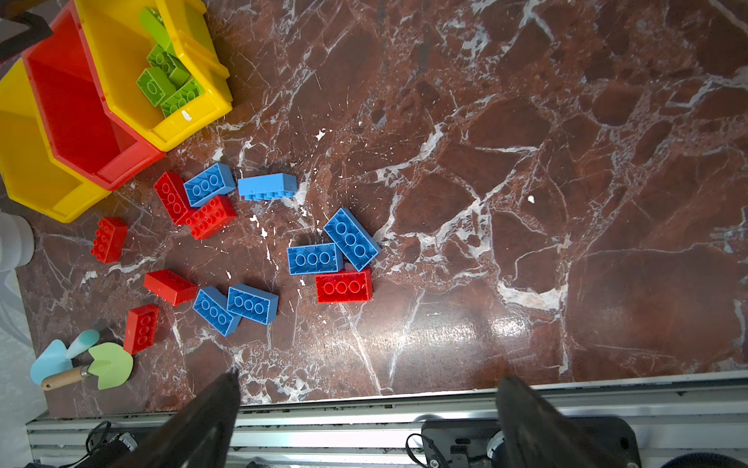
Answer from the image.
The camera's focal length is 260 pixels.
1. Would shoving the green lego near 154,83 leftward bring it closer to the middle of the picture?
no
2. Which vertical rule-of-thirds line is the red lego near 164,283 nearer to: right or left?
left
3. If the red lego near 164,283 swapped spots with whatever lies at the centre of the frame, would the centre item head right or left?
left
